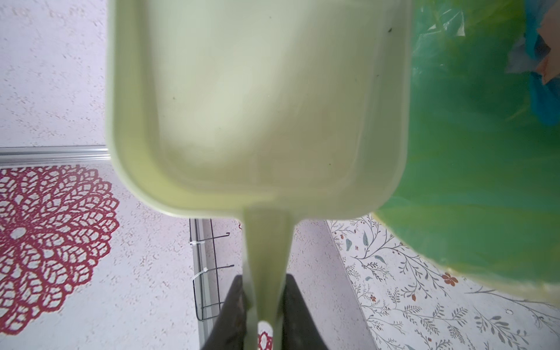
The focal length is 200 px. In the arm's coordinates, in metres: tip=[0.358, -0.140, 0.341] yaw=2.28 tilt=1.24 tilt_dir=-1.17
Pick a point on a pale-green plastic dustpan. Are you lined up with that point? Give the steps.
Pale-green plastic dustpan: pixel (257, 95)
Where the gripper would land, going straight down: (558, 204)
Gap right in the image ≈ -0.011 m
Gap up in the image ≈ 0.084 m
Image right, in the arm's axes = (cos(yaw), sin(yaw)) = (cos(2.28), sin(2.28)) = (-0.651, 0.759)
Image up, in the arm's axes = (-sin(yaw), cos(yaw)) = (-0.759, -0.651)
Move = gap right × image right + gap up × image up = -0.011 × (-0.651, 0.759) + 0.084 × (-0.759, -0.651) = (-0.057, -0.063) m
New position = tip + move = (0.358, -0.140) + (-0.057, -0.063) = (0.301, -0.203) m
Length of the move = √((-0.057)² + (-0.063)²) = 0.085 m
Lined up (within 0.02 m)? 0.085 ≥ 0.02, so no
